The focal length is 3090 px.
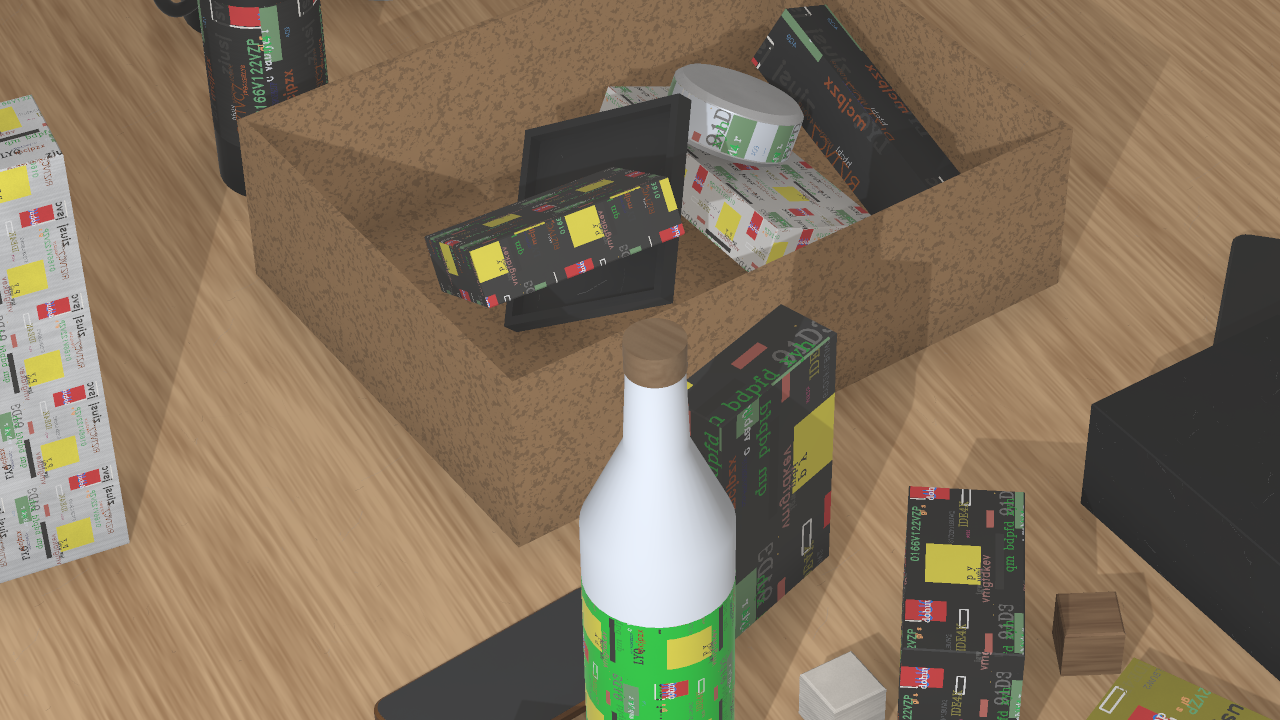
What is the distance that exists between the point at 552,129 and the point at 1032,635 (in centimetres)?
44.9

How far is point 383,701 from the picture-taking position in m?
1.647

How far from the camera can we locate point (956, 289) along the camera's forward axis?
6.091ft

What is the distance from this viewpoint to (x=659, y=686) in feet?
4.973

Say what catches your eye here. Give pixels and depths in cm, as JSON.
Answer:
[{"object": "box", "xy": [963, 605], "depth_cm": 159.6}]

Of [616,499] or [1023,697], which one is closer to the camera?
[616,499]

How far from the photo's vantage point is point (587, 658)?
1540 millimetres

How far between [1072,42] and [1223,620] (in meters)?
0.557

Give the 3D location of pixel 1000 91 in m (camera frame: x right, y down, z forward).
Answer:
(0.219, -0.163, 1.878)

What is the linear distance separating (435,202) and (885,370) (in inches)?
12.74

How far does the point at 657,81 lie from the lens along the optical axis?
6.711ft

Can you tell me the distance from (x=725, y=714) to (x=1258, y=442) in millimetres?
350

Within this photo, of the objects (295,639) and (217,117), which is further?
(217,117)

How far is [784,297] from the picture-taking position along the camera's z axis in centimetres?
176.3

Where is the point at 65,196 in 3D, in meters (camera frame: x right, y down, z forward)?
(-0.295, -0.084, 1.587)

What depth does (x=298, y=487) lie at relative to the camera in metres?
1.786

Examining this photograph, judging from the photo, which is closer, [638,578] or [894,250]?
[638,578]

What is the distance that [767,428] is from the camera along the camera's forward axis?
1612 mm
